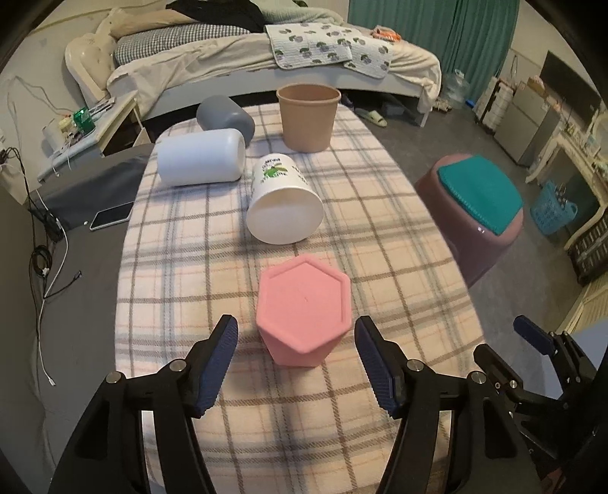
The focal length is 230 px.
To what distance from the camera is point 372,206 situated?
27.3 cm

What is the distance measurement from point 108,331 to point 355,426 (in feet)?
1.657

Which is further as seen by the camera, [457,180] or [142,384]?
[457,180]

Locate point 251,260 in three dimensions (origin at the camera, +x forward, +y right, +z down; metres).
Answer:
(0.235, -0.044, 0.001)

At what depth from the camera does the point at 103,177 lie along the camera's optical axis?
440 mm

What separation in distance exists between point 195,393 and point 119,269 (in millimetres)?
243

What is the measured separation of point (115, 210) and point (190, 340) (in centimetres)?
57.7

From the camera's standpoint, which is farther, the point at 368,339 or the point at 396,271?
the point at 396,271

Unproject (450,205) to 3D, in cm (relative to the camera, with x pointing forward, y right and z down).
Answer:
(36.7, 29.5, -10.4)

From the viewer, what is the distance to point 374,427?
0.157 meters

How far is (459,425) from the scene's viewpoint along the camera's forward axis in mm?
49

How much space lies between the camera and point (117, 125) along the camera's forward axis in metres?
0.634

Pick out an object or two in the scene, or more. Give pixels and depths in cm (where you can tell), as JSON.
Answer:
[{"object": "tan cup", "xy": [308, 116], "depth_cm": 26.8}, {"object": "pink hexagonal cup", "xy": [303, 312], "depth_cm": 11.3}, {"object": "phone", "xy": [112, 216], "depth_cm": 50.9}, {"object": "grey cup", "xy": [225, 116], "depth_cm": 27.6}, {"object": "plaid-covered table", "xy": [399, 274], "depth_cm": 22.9}, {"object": "bed", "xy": [266, 57]}]

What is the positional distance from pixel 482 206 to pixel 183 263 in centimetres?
51.9

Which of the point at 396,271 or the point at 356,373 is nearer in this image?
the point at 356,373

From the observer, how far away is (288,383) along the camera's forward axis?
17.8 cm

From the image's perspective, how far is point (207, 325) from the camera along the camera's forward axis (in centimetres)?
20.1

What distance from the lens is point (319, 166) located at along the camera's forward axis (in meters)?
0.307
